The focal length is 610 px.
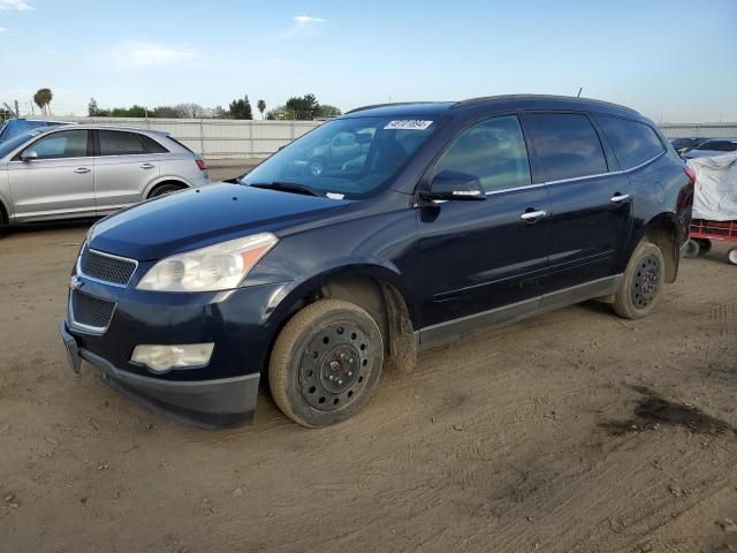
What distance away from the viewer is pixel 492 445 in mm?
3268

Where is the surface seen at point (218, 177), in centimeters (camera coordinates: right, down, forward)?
(-464, -304, 1897)

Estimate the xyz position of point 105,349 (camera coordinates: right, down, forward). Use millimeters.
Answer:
(-1323, 368, 3092)

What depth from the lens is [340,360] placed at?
335 centimetres

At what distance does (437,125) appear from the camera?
3.84 metres

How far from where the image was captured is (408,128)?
3959 millimetres

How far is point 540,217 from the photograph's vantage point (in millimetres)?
4160

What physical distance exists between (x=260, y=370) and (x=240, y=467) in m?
0.49

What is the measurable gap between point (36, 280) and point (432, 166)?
4.82 meters

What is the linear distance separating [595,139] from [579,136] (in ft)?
0.72

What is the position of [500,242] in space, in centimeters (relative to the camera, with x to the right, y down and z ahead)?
(85, -22, 396)

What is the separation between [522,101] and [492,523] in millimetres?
2917

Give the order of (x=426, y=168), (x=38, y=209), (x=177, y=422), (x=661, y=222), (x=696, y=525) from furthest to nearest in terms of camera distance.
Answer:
(x=38, y=209) > (x=661, y=222) > (x=426, y=168) > (x=177, y=422) > (x=696, y=525)

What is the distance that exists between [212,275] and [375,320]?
43.9 inches

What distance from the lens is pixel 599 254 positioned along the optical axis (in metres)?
4.72

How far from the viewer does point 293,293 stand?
10.1 feet

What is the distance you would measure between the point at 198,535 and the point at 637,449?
2.22 meters

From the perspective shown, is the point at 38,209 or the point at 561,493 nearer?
the point at 561,493

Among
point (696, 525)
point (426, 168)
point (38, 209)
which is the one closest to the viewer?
point (696, 525)

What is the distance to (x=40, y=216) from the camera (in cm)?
880

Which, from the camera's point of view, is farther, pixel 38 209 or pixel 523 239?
pixel 38 209

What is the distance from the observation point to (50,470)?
3.00m
